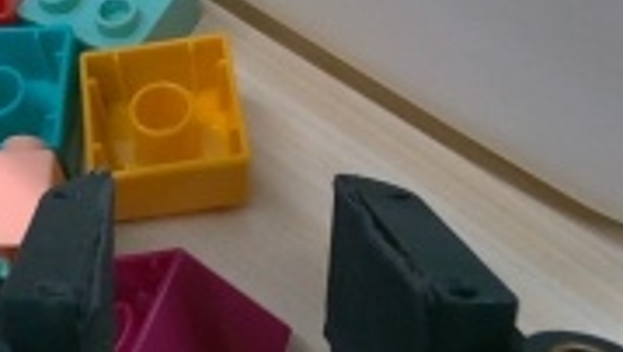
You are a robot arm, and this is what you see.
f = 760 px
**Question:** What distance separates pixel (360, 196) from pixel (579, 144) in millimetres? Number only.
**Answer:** 65

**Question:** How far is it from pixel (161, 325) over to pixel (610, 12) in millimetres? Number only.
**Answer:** 79

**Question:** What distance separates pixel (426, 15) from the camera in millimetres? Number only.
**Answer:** 144

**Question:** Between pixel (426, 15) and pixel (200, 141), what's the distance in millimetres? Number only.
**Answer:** 50

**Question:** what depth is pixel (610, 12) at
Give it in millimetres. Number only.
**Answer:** 121

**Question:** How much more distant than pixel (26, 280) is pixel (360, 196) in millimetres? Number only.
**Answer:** 26

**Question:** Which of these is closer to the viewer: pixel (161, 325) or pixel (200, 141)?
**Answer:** pixel (161, 325)

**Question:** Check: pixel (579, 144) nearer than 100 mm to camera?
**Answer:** no

